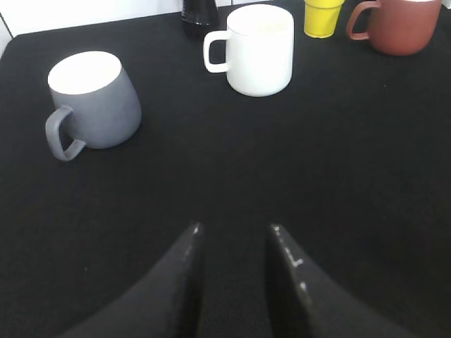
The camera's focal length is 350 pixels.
The approach-axis offset between the TCP and the grey mug at (90, 102) is 249 mm.
Relative to the jaws, the side-to-side position of the grey mug at (90, 102) is 141 mm to the left.
